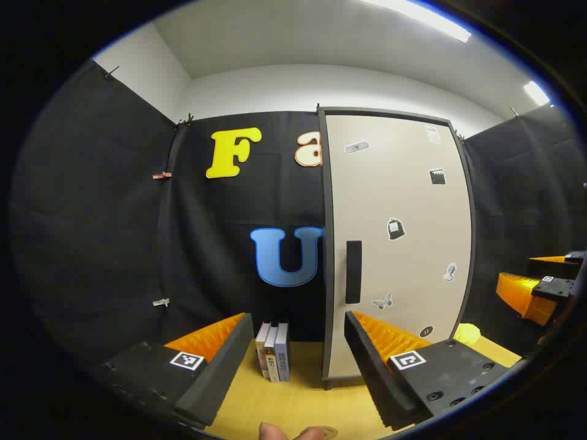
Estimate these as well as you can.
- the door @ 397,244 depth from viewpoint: 0.358 m
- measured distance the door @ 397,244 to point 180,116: 1.394 m
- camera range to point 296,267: 0.849 m
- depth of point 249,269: 0.864 m
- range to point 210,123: 0.934 m
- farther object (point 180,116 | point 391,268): point 180,116
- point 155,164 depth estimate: 0.782 m
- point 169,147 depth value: 0.879 m
